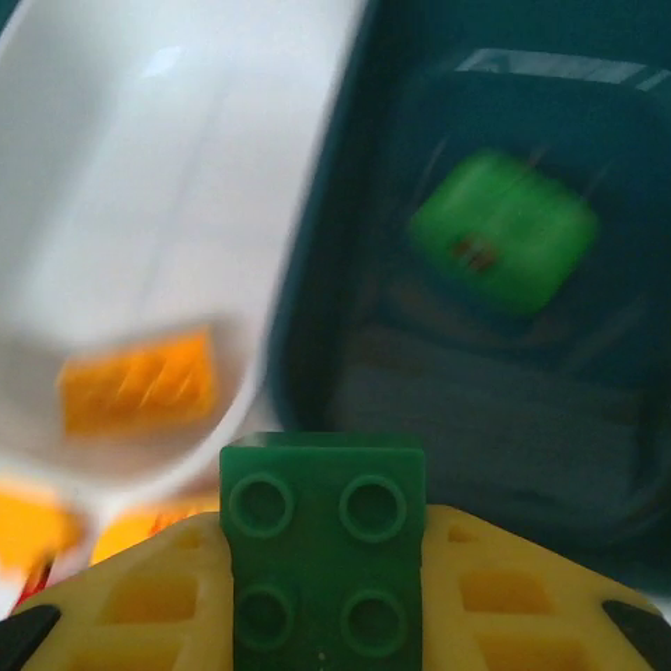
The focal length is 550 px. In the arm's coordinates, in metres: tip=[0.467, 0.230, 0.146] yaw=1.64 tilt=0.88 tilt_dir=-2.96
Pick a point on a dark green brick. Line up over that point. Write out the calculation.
Dark green brick: pixel (325, 524)
Spot straight below the gripper: (323, 545)
Error right in the picture ≈ 0.002 m
Error up in the picture ≈ 0.002 m
Picture right, in the arm's axes = (cos(yaw), sin(yaw)) = (cos(1.64), sin(1.64)) = (-0.069, 0.998)
Picture up, in the arm's axes = (-sin(yaw), cos(yaw)) = (-0.998, -0.069)
Move = error right × picture right + error up × picture up = 0.002 × (-0.069, 0.998) + 0.002 × (-0.998, -0.069) = (-0.002, 0.002) m
Target = tip + move = (0.467, 0.230) + (-0.002, 0.002) = (0.465, 0.232) m
Length of the move = √((-0.002)² + 0.002²) = 0.003 m
Lined up before the move (within 0.02 m)? 0.003 < 0.02, so yes
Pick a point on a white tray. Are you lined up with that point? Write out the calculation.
White tray: pixel (132, 210)
Spot straight below the gripper: (323, 545)
Error right in the picture ≈ -0.112 m
Error up in the picture ≈ 0.169 m
Picture right, in the arm's axes = (cos(yaw), sin(yaw)) = (cos(1.64), sin(1.64)) = (-0.069, 0.998)
Picture up, in the arm's axes = (-sin(yaw), cos(yaw)) = (-0.998, -0.069)
Move = error right × picture right + error up × picture up = -0.112 × (-0.069, 0.998) + 0.169 × (-0.998, -0.069) = (-0.161, -0.123) m
Target = tip + move = (0.467, 0.230) + (-0.161, -0.123) = (0.306, 0.107) m
Length of the move = √((-0.161)² + (-0.123)²) = 0.203 m
Lined up (within 0.02 m)? 0.203 ≥ 0.02, so no
